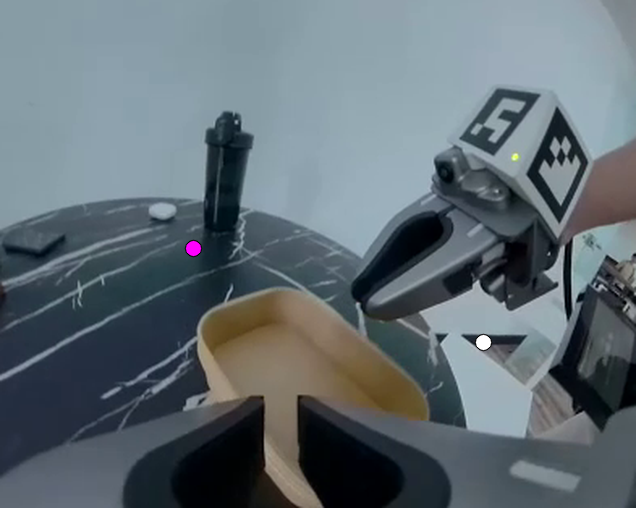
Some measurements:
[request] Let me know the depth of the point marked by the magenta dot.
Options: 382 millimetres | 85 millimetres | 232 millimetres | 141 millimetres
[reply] 382 millimetres
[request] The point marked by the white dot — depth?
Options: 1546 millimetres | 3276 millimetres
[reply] 1546 millimetres
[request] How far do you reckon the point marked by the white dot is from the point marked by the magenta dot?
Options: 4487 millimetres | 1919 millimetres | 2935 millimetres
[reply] 1919 millimetres
